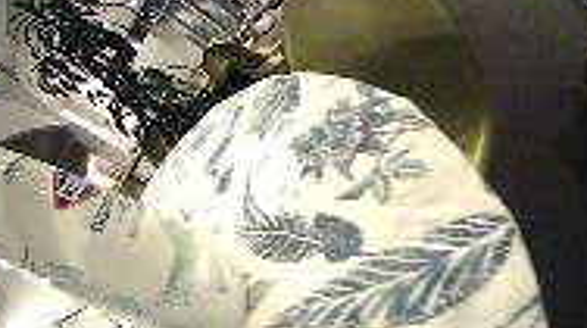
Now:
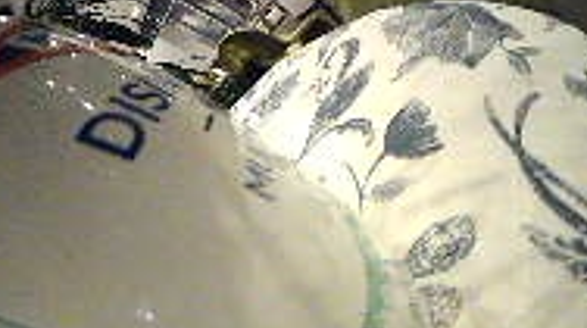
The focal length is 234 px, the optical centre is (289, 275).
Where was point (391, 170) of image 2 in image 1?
[213, 198]
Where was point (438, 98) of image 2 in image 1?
[241, 159]
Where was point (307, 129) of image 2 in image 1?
[201, 170]
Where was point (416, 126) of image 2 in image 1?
[228, 176]
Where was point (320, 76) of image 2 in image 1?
[219, 131]
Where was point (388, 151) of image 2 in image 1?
[216, 189]
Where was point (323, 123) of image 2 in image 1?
[207, 167]
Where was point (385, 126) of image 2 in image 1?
[220, 174]
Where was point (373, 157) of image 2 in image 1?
[211, 191]
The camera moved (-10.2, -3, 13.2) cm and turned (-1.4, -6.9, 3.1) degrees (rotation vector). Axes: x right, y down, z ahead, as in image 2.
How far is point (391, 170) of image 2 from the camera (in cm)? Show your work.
Match in image 1: (213, 198)
Lens distortion: too large to triangulate
Estimated depth ≈ 9.9 cm
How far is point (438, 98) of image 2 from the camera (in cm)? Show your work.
Match in image 1: (241, 159)
Lens distortion: too large to triangulate
Estimated depth ≈ 8.5 cm
